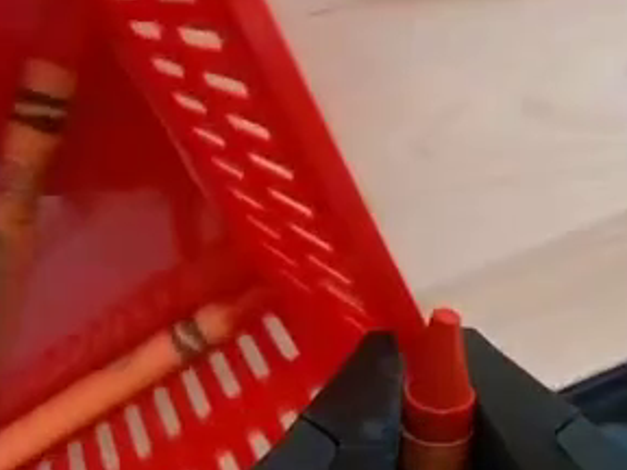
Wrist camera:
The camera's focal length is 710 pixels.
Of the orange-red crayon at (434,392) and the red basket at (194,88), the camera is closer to the orange-red crayon.
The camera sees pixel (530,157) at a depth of 16.4 centimeters.
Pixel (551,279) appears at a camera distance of 18.4 centimeters.
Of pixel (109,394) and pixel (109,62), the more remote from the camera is pixel (109,394).
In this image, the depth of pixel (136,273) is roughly 15.4 centimeters.
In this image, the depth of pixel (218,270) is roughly 15.8 centimeters.
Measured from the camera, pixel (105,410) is 15.8 centimeters away.
